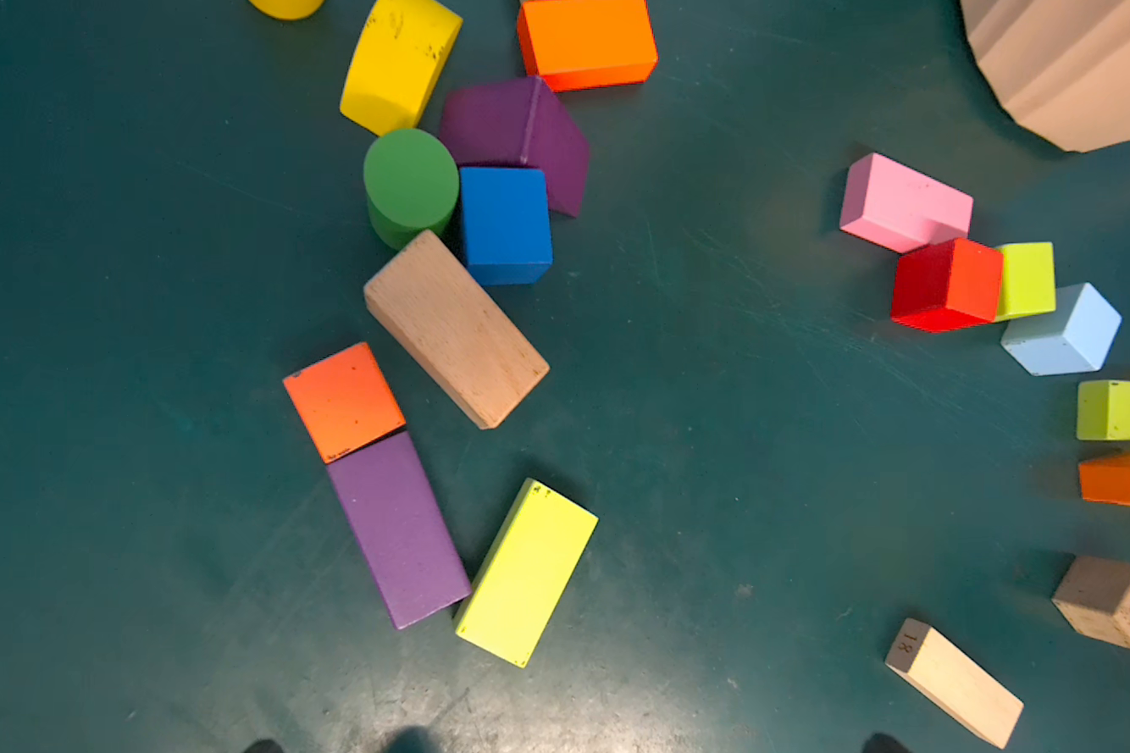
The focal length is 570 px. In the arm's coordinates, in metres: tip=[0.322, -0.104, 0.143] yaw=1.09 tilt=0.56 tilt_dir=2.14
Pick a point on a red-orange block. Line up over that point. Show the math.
Red-orange block: pixel (584, 35)
Going straight down, the gripper lands at: (475, 580)
Offset right in the image ≈ 0.041 m
Offset up in the image ≈ 0.189 m
Image right, in the arm's axes = (cos(yaw), sin(yaw)) = (cos(1.09), sin(1.09)) = (0.462, 0.887)
Image up, in the arm's axes = (-sin(yaw), cos(yaw)) = (-0.887, 0.462)
Move = offset right × image right + offset up × image up = 0.041 × (0.462, 0.887) + 0.189 × (-0.887, 0.462) = (-0.149, 0.124) m
Target = tip + move = (0.322, -0.104) + (-0.149, 0.124) = (0.173, 0.020) m
Distance to move = √((-0.149)² + 0.124²) = 0.194 m
Already lined up (within 0.02 m)? 0.194 ≥ 0.02, so no
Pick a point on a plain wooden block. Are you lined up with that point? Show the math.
Plain wooden block: pixel (432, 307)
Going straight down, the gripper lands at: (475, 580)
Offset right in the image ≈ -0.015 m
Offset up in the image ≈ 0.088 m
Image right, in the arm's axes = (cos(yaw), sin(yaw)) = (cos(1.09), sin(1.09)) = (0.462, 0.887)
Image up, in the arm's axes = (-sin(yaw), cos(yaw)) = (-0.887, 0.462)
Move = offset right × image right + offset up × image up = -0.015 × (0.462, 0.887) + 0.088 × (-0.887, 0.462) = (-0.085, 0.027) m
Target = tip + move = (0.322, -0.104) + (-0.085, 0.027) = (0.237, -0.077) m
Distance to move = √((-0.085)² + 0.027²) = 0.089 m
Lined up (within 0.02 m)? 0.089 ≥ 0.02, so no
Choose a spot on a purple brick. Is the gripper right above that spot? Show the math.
Purple brick: pixel (381, 484)
Going straight down, the gripper lands at: (475, 580)
Offset right in the image ≈ -0.032 m
Offset up in the image ≈ 0.033 m
Image right, in the arm's axes = (cos(yaw), sin(yaw)) = (cos(1.09), sin(1.09)) = (0.462, 0.887)
Image up, in the arm's axes = (-sin(yaw), cos(yaw)) = (-0.887, 0.462)
Move = offset right × image right + offset up × image up = -0.032 × (0.462, 0.887) + 0.033 × (-0.887, 0.462) = (-0.044, -0.013) m
Target = tip + move = (0.322, -0.104) + (-0.044, -0.013) = (0.278, -0.117) m
Distance to move = √((-0.044)² + (-0.013)²) = 0.046 m
Lined up (within 0.02 m)? 0.046 ≥ 0.02, so no
